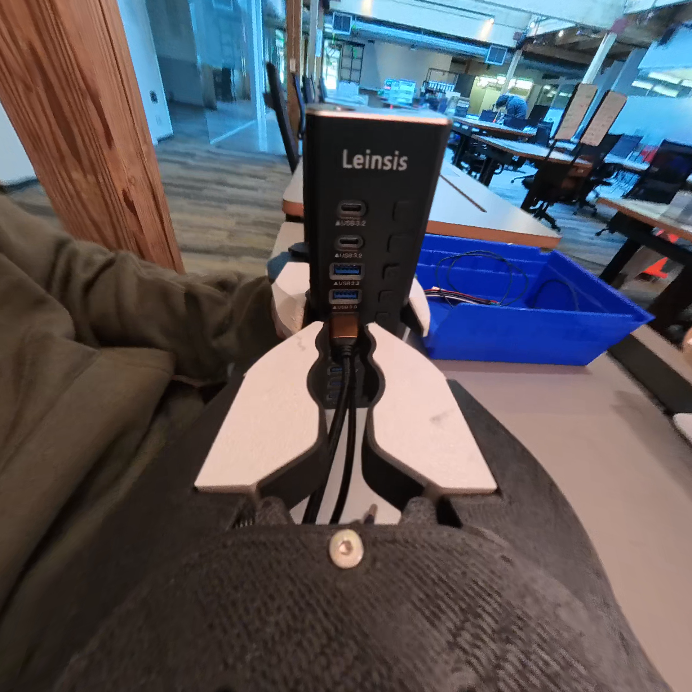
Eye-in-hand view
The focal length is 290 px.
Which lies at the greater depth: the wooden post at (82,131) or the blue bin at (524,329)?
wooden post
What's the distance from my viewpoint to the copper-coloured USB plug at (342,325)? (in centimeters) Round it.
14
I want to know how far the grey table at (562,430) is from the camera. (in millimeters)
352
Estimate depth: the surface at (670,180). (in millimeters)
3134
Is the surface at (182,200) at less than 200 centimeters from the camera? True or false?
False
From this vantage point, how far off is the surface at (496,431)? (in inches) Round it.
3
